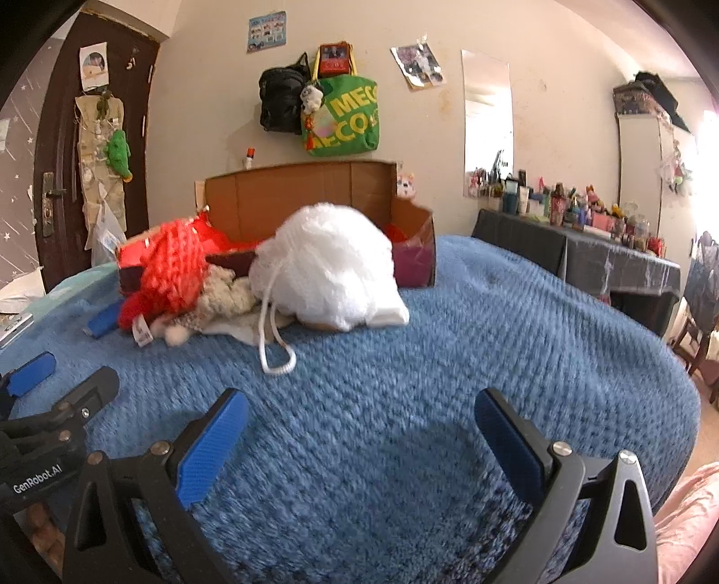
(1) From the viewpoint of this shot, is the blue blanket at pixel (516,351) under 32 centimeters away?
Solution: Yep.
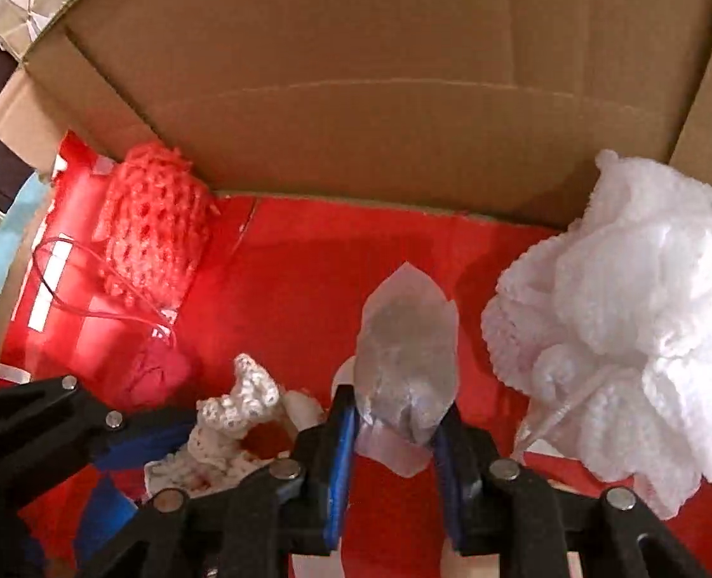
(2) From the viewpoint of this shot, is the spot at pixel (328,94) under 4.5 centimeters away?
Solution: Nope.
